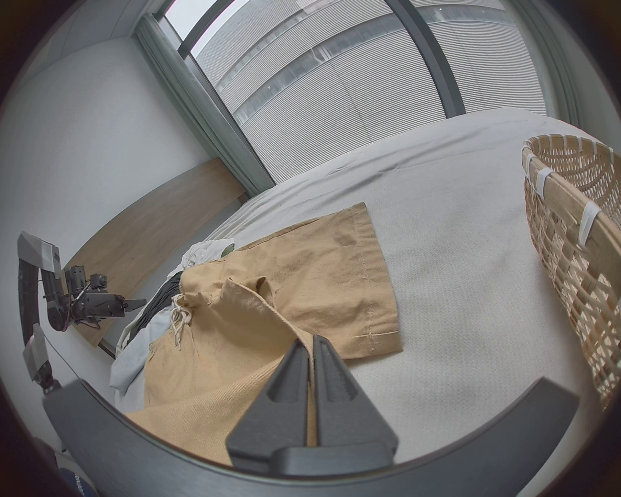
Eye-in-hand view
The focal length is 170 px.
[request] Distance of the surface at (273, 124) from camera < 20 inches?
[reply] no
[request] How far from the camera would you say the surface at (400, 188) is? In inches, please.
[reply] 10.0 inches
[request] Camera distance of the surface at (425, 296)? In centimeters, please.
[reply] 10.9 centimeters
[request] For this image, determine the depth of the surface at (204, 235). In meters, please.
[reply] 1.043 meters
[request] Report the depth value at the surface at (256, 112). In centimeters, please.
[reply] 101.8 centimeters
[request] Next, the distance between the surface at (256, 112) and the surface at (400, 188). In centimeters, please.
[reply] 132.7 centimeters
